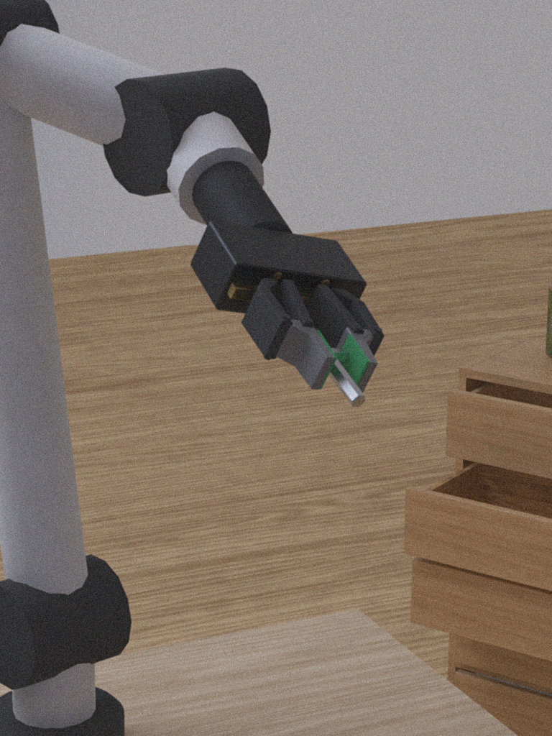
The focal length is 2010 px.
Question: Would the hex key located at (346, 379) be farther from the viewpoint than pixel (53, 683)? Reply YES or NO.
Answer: NO

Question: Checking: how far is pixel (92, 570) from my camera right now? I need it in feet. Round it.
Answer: Somewhere near 5 ft.

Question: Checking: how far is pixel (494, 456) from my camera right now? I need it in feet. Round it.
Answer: Estimated at 9 ft.

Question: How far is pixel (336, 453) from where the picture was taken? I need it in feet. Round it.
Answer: The camera is 14 ft from pixel (336, 453).

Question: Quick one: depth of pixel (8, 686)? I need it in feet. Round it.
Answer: 5 ft or so.

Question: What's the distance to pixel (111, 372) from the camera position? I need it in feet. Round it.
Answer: Pixel (111, 372) sits about 16 ft away.

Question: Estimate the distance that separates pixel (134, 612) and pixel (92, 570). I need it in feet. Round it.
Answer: About 7 ft apart.

